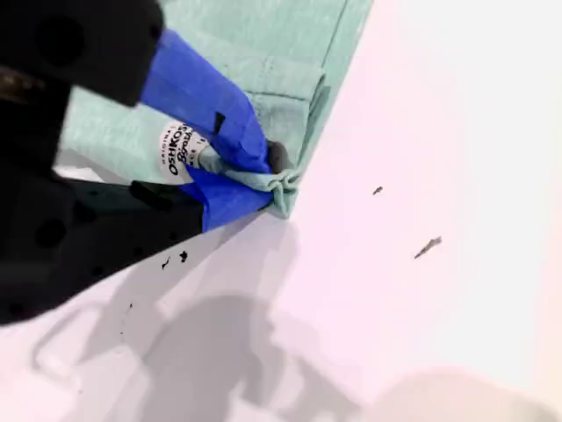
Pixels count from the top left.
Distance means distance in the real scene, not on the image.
direct distance point column 299, row 314–point column 214, row 302	29 mm
estimated depth of point column 219, row 284	120 mm
point column 214, row 302 camera distance	119 mm
point column 299, row 314 range from camera	108 mm
distance point column 219, row 284 to point column 314, row 314	33 mm
